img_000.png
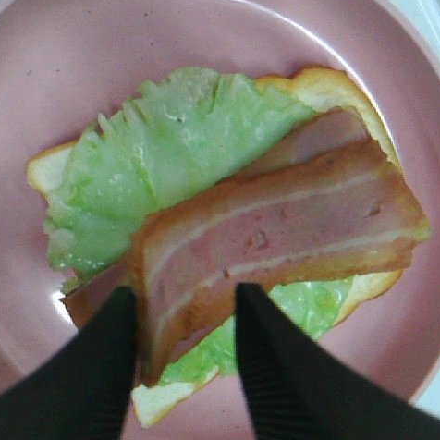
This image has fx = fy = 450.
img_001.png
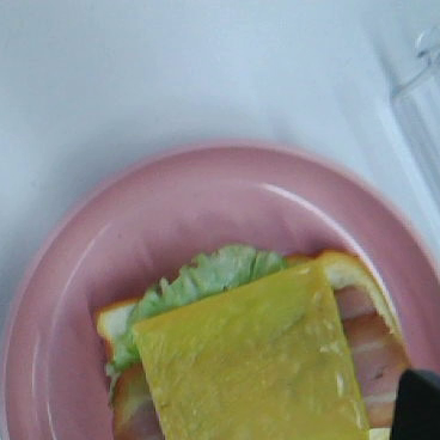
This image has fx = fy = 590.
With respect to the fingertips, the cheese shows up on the right side of the frame.
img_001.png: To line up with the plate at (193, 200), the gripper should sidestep right.
